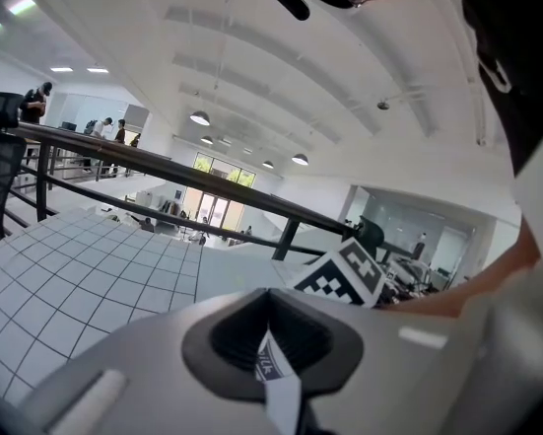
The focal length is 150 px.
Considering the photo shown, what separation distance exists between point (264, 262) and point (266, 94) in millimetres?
4477

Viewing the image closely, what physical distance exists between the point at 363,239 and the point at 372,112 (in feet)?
12.413

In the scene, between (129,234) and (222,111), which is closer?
(129,234)

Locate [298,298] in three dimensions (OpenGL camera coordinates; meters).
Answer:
(0.018, -0.052, -0.089)

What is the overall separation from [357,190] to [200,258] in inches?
206.29

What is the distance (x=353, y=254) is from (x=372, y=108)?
421.0 centimetres

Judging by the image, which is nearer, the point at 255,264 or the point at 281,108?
the point at 255,264

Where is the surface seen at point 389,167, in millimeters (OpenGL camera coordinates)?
(3030, 1265, -3142)

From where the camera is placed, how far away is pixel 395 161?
3019 millimetres

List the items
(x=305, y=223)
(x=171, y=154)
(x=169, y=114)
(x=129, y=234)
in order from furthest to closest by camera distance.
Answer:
1. (x=171, y=154)
2. (x=169, y=114)
3. (x=305, y=223)
4. (x=129, y=234)

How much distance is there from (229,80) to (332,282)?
4.703 metres

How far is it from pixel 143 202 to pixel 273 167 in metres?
5.631

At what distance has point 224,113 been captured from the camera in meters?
4.552

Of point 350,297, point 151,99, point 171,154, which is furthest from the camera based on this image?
point 171,154

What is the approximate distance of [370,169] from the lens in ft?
11.786

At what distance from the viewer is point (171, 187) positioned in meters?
5.226

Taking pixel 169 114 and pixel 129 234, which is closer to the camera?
pixel 129 234

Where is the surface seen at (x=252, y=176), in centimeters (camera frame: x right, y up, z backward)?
(-82.5, 184.9, -641.9)

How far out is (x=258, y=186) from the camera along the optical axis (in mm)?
6520

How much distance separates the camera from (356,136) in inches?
153.14

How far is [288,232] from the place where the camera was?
31.06 inches

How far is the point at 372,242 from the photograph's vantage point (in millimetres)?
841

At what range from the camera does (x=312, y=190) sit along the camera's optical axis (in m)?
5.236
